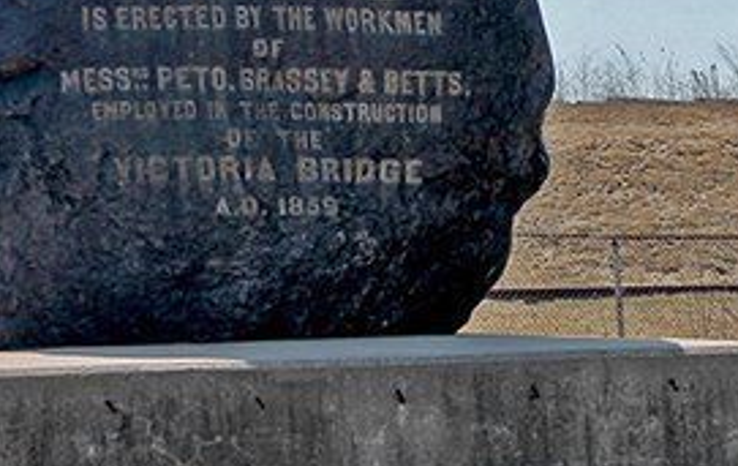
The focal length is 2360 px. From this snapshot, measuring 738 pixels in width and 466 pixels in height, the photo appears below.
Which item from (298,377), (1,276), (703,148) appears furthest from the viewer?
(703,148)

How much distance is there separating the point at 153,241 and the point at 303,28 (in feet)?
3.94

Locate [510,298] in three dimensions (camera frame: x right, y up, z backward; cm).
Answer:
(177, -82, -2940)

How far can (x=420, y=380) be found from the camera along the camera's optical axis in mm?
8818

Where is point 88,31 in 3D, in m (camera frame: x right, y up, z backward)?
(-1.23, 0.88, -10.35)

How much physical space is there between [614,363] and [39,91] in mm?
2879

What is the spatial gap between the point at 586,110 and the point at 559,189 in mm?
11114

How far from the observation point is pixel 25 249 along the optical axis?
1022 centimetres

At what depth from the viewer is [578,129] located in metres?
52.8

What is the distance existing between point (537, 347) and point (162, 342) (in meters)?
1.78

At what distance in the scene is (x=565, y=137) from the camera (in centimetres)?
5156

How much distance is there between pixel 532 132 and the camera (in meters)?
10.9

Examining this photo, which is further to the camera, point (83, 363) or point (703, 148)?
point (703, 148)

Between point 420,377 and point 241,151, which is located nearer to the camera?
point 420,377

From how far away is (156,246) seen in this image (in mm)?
10279

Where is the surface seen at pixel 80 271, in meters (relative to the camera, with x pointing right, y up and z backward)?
(-1.24, -0.16, -10.21)

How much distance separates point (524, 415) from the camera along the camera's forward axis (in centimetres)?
894

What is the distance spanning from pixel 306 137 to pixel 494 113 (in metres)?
0.89

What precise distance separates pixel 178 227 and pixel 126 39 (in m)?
0.87

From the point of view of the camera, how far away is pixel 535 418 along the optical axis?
29.4ft

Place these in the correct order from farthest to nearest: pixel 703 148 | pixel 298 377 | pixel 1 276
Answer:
pixel 703 148 > pixel 1 276 > pixel 298 377

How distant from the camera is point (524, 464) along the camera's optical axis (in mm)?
8921
